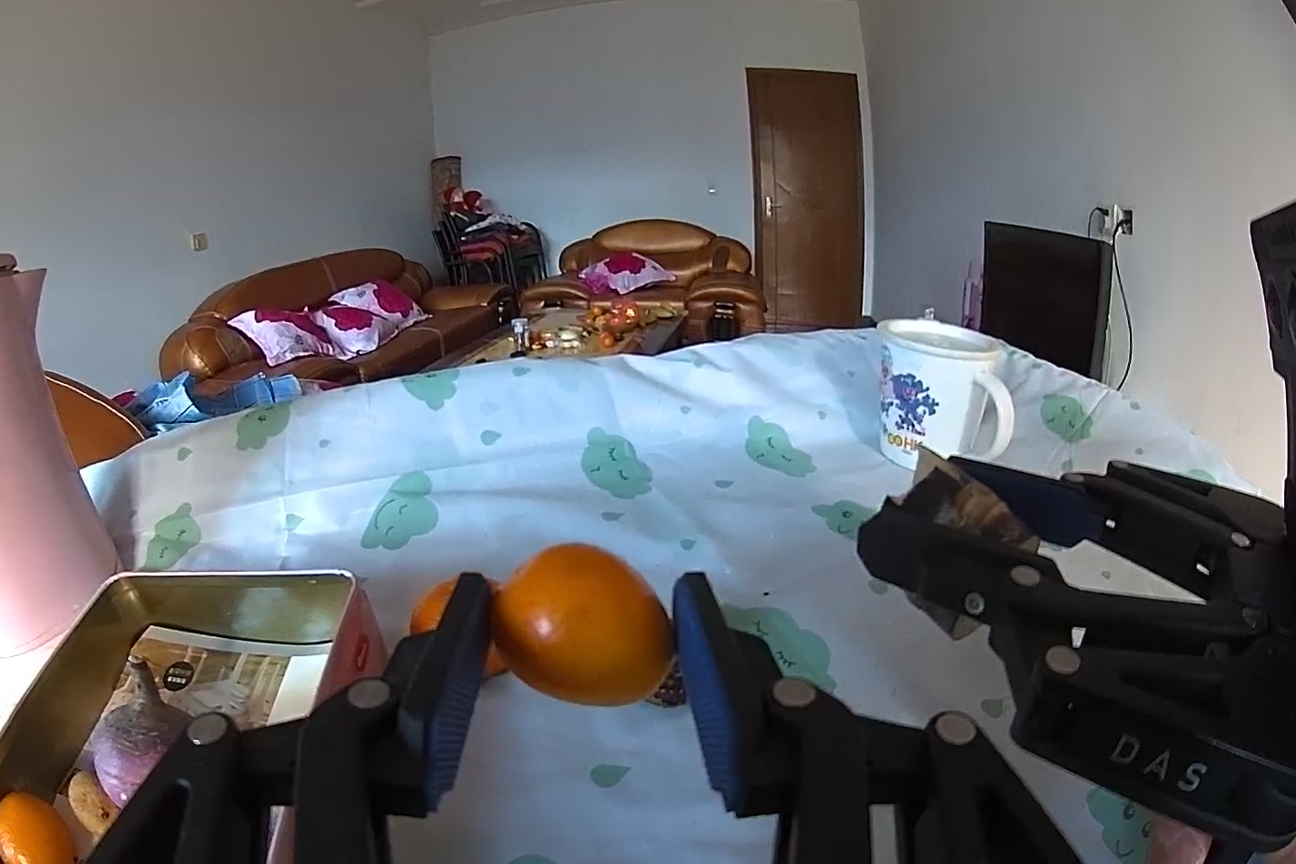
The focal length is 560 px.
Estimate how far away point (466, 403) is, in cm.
39.0
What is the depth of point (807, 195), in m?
3.677
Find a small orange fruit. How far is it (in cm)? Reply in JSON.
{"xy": [579, 627], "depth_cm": 10.3}
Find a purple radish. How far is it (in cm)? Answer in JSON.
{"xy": [141, 721], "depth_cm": 12.6}
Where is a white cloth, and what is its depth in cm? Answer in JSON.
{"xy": [690, 459], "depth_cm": 38.6}
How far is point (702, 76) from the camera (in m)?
3.477
